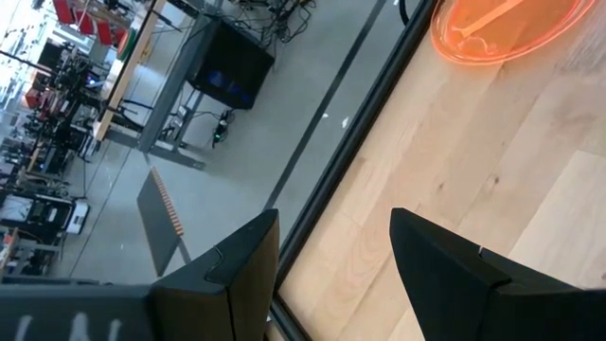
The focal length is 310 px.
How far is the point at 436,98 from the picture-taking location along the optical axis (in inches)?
13.92

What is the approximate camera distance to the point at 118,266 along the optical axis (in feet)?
11.101

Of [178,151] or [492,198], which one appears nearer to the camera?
[492,198]

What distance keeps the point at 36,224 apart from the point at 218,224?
4475 mm

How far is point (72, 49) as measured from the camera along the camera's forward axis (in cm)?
324.8

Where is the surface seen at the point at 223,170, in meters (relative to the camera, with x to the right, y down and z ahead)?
(-0.641, -0.028, 2.409)

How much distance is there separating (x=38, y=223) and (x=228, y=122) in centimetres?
438.4

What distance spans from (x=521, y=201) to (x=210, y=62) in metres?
2.180

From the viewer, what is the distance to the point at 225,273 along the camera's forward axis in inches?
2.44

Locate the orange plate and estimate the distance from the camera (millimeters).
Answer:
(502, 27), 324 millimeters

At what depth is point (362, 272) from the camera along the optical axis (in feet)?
1.151

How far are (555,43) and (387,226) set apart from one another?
239mm

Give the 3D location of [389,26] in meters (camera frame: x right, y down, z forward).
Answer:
(0.443, -0.778, 1.609)

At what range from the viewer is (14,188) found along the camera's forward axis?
4.471 meters

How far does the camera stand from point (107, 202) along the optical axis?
4488 mm

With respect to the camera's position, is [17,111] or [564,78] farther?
[17,111]

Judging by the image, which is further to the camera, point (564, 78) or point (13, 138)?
point (13, 138)

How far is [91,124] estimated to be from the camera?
2280 millimetres
